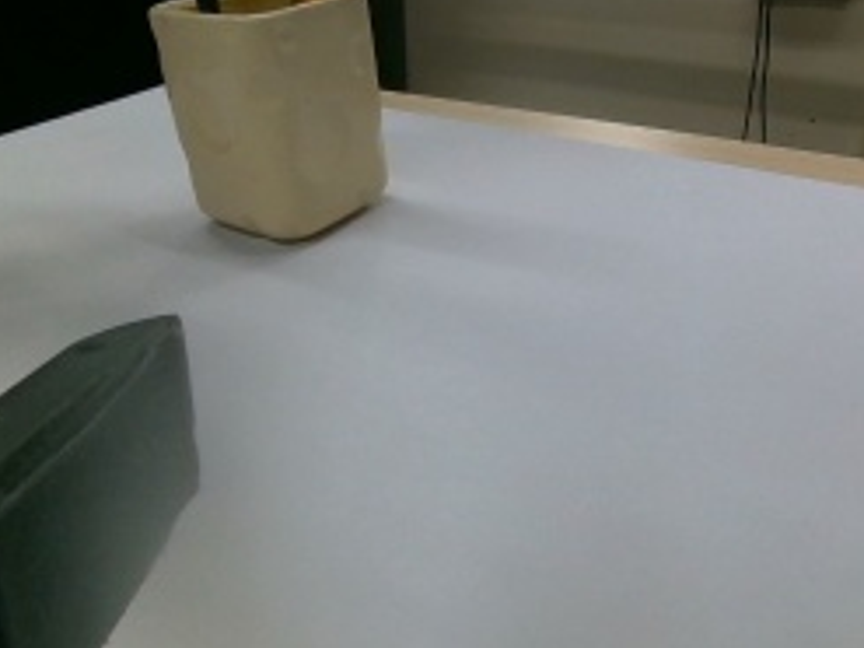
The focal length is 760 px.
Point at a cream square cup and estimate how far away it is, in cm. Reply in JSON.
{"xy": [267, 61], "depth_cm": 32.4}
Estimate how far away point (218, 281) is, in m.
0.342
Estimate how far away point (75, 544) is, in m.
0.065
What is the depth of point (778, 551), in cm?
19.8
